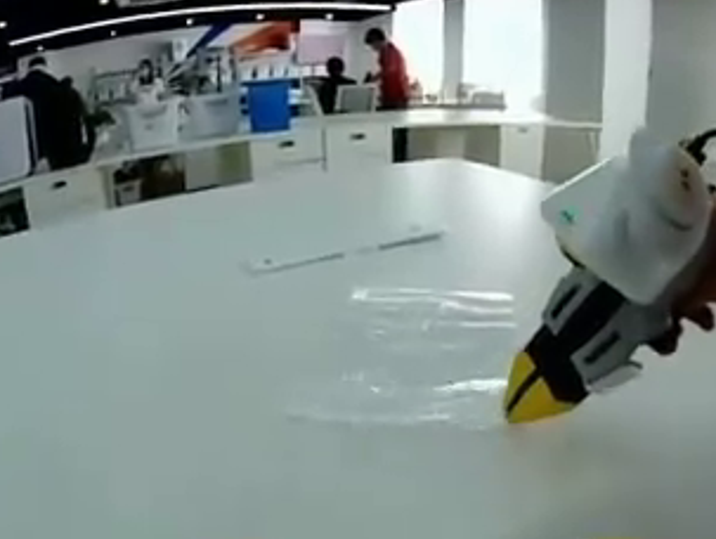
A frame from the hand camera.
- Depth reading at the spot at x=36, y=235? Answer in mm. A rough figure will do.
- About 928 millimetres.
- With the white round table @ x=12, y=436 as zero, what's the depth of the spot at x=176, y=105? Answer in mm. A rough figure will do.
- About 2018 millimetres.
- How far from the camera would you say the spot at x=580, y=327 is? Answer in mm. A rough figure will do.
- About 272 millimetres.
